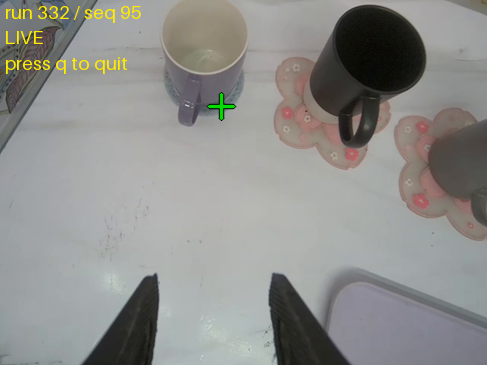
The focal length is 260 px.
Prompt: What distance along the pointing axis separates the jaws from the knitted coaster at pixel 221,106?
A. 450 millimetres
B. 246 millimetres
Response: B

